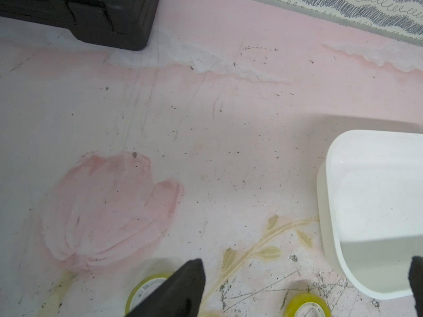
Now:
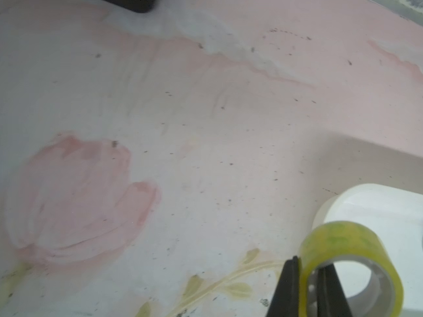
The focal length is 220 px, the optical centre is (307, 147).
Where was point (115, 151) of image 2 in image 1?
[136, 160]
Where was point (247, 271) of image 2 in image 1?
[272, 235]
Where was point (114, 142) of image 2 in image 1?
[134, 153]
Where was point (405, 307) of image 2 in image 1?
[408, 235]
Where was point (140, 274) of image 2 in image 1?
[179, 258]
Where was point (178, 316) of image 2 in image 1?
[221, 287]
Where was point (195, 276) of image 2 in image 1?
[229, 249]
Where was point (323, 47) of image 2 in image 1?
[288, 54]
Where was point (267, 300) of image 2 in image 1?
[295, 256]
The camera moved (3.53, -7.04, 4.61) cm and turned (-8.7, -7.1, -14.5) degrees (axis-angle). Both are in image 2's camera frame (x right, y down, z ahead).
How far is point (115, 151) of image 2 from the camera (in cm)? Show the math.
In image 1: (136, 160)
Lens distortion: small
Without the rotation = (136, 160) rotated by (8.7, 7.1, 14.5) degrees = (180, 90)
Parallax in x = 180 - 115 = 65 px
Pixels from centre = 180 - 307 = -127 px
Depth = (focal length * move right - pixels from centre * move ahead) / parallax = (220 * 3.53 - (-127) * 4.61) / 65 = (776.6 - (-585.47)) / 65 = 1362.07 / 65 = 21.0 cm
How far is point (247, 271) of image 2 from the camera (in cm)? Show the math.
In image 1: (272, 235)
Lens distortion: small, but non-square pixels can throw off triangulation
Depth by eye ~ 22.2 cm
